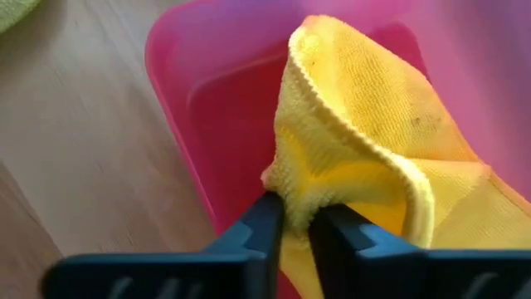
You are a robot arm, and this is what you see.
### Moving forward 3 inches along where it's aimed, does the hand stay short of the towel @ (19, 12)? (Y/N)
N

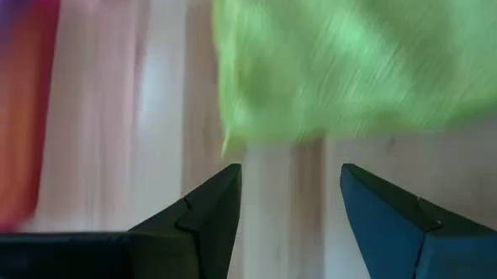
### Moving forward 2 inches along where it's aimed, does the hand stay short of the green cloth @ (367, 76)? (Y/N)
N

